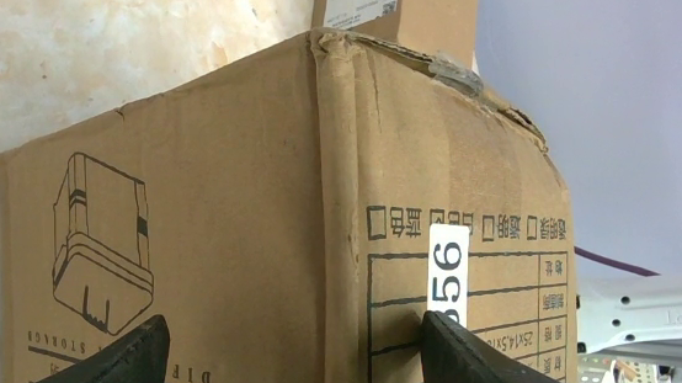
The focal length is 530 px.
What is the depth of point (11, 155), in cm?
26.3
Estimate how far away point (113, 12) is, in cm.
33.6
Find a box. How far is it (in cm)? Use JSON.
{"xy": [401, 0], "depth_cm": 40.1}
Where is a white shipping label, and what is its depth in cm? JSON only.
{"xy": [449, 237], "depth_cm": 15.7}
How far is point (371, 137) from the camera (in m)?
0.132
